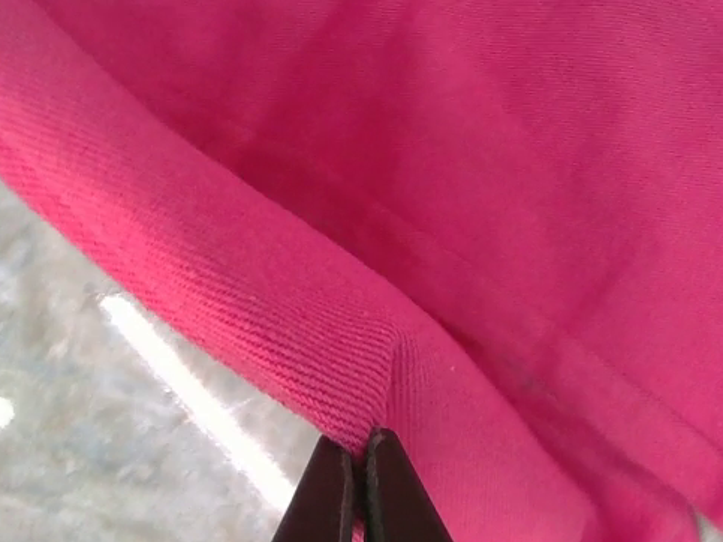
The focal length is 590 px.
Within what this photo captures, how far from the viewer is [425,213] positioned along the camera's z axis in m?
0.232

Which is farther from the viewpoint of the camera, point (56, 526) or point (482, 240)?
point (56, 526)

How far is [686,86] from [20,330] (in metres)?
0.313

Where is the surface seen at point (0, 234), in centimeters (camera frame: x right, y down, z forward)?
(-18.2, -1.8, 28.9)

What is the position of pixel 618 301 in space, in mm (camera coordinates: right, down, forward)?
(93, 11, 215)

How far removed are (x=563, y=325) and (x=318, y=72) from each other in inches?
5.47

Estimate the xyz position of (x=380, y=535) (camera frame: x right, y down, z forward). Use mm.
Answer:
(2, 29, 65)

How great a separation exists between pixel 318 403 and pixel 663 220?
0.560ft

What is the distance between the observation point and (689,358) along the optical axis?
0.211m

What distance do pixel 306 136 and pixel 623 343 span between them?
0.146 meters

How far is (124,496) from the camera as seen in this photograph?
11.09 inches

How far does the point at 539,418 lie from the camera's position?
0.222m

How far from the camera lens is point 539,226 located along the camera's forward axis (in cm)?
22.2

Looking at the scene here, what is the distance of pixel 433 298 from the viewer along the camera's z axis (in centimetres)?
23.0

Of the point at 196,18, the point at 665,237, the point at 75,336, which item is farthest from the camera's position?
the point at 75,336

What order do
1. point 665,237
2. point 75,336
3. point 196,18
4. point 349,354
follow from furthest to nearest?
point 75,336 > point 196,18 > point 665,237 > point 349,354

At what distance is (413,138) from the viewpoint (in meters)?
0.233

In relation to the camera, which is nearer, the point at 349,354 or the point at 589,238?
the point at 349,354

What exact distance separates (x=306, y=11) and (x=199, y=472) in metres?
0.209

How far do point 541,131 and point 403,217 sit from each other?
6.1 centimetres

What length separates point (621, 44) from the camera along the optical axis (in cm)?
21.2

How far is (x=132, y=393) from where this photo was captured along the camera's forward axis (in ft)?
0.910

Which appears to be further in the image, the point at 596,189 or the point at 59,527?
the point at 59,527
